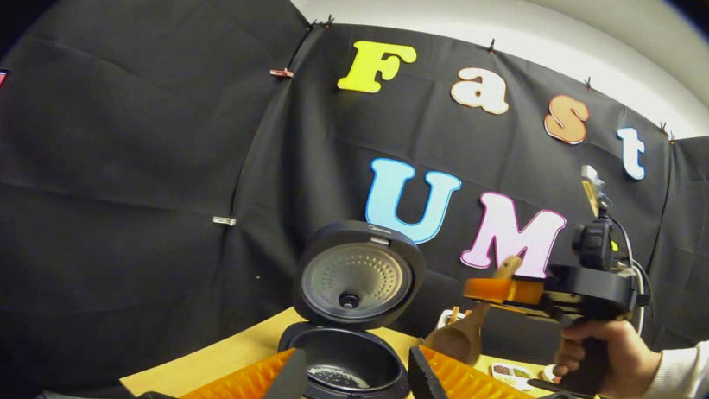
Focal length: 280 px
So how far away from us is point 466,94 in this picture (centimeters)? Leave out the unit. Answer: 103.4
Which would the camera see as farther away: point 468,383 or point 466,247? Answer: point 466,247
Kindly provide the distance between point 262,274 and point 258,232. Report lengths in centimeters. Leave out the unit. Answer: 19.8
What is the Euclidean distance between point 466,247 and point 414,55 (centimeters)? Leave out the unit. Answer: 98.3
